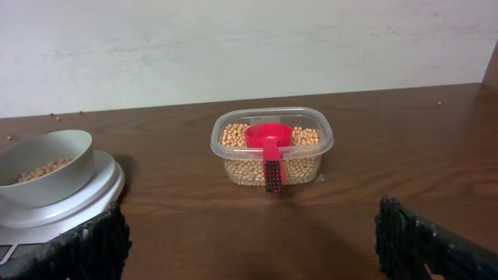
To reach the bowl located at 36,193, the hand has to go left.
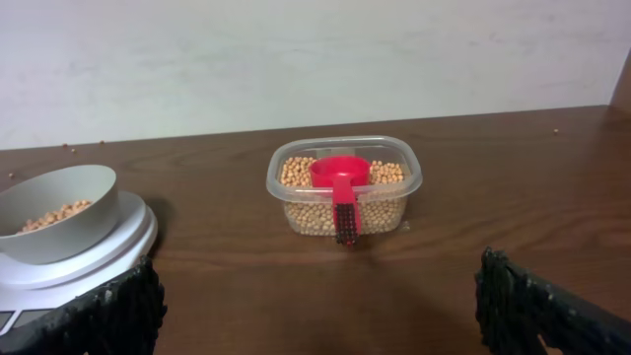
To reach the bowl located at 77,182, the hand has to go left.
